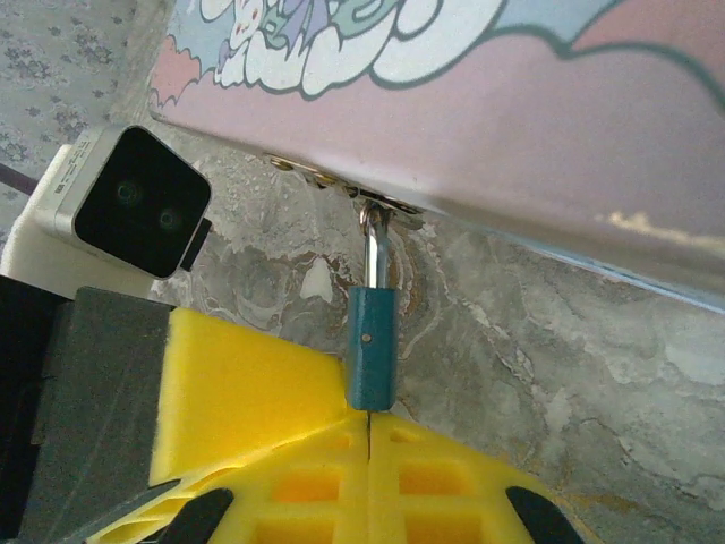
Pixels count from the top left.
> From the camera's point of view, which is nearer: point (520, 351) or point (220, 503)?
point (220, 503)
> distance from point (220, 503) to point (352, 104) in m?
0.061
> Give the depth of point (235, 121) relative to the camera. Report lengths in m.
0.094
> Point (235, 121) and point (519, 356): distance in m?
0.088
